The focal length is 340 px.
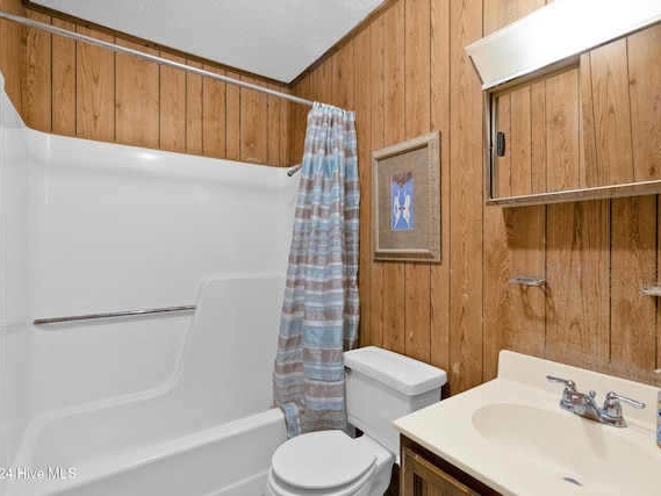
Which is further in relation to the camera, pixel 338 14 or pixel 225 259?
pixel 225 259

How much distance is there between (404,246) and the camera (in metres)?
1.57

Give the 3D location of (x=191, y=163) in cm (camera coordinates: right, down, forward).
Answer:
(-86, -53, 213)

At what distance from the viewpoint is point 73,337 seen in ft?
5.94

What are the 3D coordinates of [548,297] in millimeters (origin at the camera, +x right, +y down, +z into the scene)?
(712, 162, 1076)

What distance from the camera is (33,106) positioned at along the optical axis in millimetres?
1838

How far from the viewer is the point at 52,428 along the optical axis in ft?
5.57

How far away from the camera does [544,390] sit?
105cm

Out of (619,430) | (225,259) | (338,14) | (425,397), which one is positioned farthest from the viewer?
(225,259)

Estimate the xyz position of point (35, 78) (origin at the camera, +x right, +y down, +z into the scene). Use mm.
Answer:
(-1556, -897, 1842)

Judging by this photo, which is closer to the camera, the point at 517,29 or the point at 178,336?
the point at 517,29

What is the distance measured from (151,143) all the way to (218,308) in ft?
3.63

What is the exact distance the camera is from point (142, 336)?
6.48ft

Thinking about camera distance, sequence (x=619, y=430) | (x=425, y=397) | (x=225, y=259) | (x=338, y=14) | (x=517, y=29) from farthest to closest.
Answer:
1. (x=225, y=259)
2. (x=338, y=14)
3. (x=425, y=397)
4. (x=517, y=29)
5. (x=619, y=430)

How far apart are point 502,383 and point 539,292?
0.34 meters

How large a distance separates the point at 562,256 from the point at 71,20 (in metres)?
2.67

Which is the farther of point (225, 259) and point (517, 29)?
point (225, 259)

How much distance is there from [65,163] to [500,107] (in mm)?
2076

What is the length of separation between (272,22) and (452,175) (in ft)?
4.34

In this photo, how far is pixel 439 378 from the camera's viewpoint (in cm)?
132

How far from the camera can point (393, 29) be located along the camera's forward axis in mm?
1636

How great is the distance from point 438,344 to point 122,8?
2.29 meters

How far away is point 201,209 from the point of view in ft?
7.06
